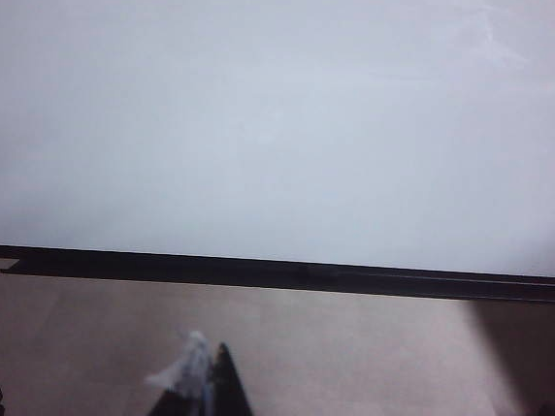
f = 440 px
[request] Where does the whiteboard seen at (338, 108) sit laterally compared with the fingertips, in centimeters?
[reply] Right by 7.9 centimeters
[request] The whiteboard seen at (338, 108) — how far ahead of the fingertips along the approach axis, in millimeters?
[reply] 296 millimeters
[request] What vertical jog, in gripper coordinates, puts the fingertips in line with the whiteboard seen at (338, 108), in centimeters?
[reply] Down by 4.6 centimeters
